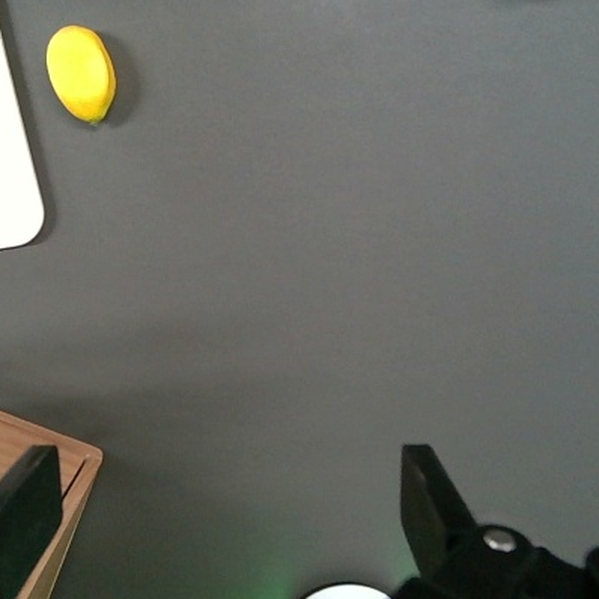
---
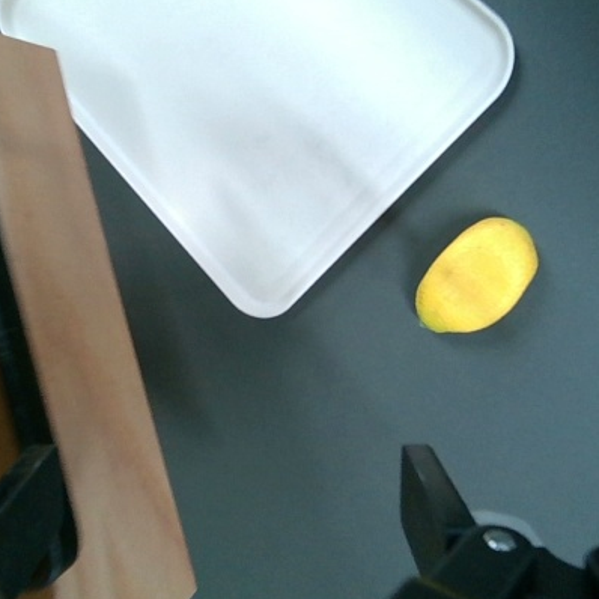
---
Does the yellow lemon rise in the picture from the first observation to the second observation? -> no
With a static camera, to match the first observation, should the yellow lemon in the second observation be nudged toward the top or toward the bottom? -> toward the top
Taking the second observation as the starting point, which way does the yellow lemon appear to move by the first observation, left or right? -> left
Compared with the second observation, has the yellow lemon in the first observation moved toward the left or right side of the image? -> left
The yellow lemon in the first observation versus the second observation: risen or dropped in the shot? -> risen
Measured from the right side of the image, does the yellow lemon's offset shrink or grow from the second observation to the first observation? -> grow
